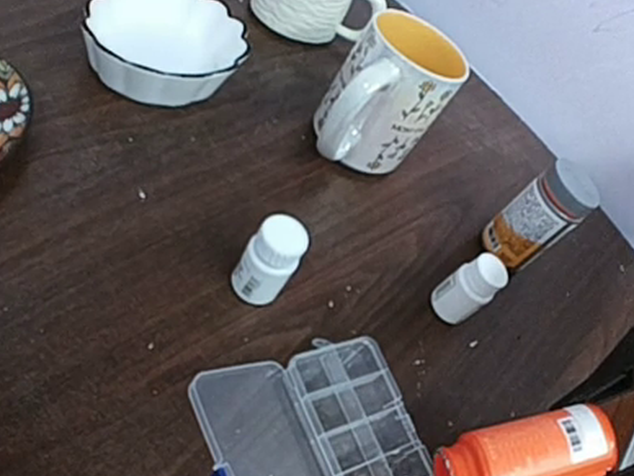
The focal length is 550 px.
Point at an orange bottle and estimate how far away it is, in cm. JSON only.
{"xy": [507, 468], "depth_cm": 27.7}
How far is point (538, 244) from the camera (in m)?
0.446
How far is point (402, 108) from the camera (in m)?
0.393
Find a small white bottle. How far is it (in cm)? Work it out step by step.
Location: (275, 251)
Opposite edges: (248, 244), (291, 275)
Span in the image = √((291 − 248)² + (275 − 244)²) = 53 px
Physical span ≈ 3.1 cm
Depth = focal length × physical span / span in the image = 550 × 3.1 / 53 = 32.2 cm
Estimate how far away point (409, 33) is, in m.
0.411
